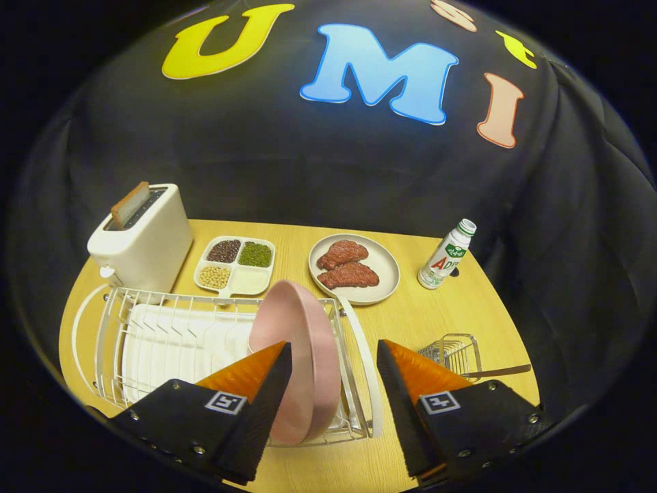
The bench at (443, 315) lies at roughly 42.4 cm from the camera.
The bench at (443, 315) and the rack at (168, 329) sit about 54.5 cm from each other.
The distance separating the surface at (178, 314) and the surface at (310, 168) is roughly 45.9 cm.
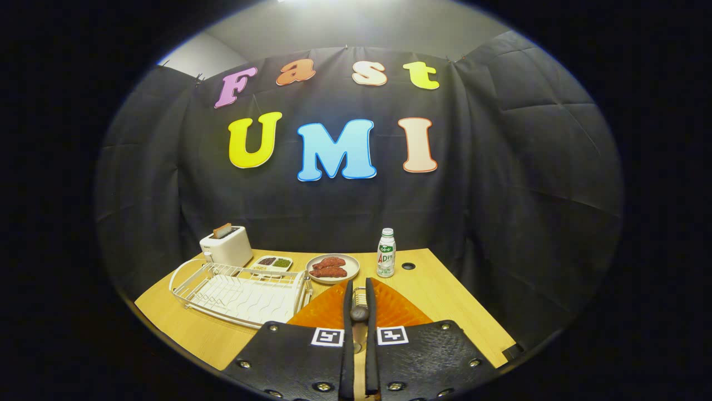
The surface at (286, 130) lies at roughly 71.5 cm from the camera.
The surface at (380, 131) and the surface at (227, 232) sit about 81.1 cm from each other.
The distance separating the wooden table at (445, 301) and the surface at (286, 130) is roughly 97.4 cm.
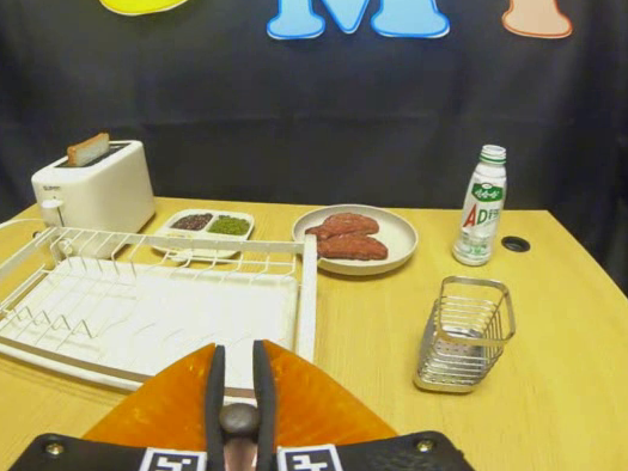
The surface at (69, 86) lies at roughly 68.5 cm from the camera.
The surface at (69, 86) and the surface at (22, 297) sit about 56.1 cm from each other.
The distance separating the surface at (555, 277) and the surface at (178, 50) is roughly 82.9 cm.
